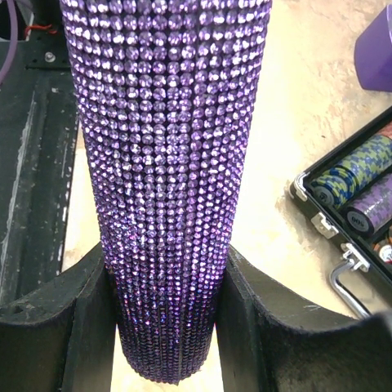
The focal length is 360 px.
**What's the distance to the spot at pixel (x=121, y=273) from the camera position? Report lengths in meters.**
0.095 m

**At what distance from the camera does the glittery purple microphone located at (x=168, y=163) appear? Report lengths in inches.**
2.8 in

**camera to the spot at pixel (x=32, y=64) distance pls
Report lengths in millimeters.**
468 mm

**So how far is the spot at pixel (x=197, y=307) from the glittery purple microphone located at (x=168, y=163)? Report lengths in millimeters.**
51 mm

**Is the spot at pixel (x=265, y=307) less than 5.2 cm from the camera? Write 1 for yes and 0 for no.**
0

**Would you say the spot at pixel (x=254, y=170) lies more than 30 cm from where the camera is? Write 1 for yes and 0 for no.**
1

